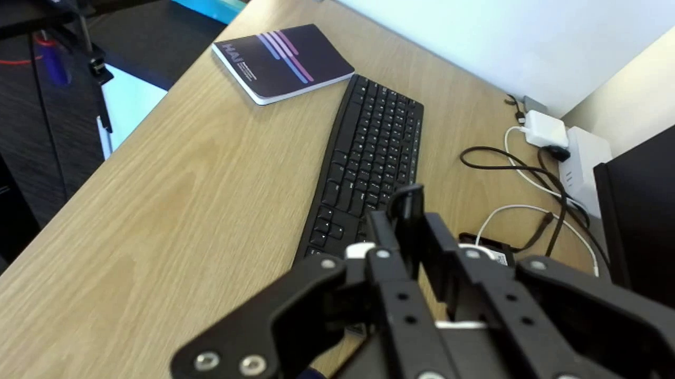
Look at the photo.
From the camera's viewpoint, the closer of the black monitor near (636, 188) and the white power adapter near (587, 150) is the black monitor.
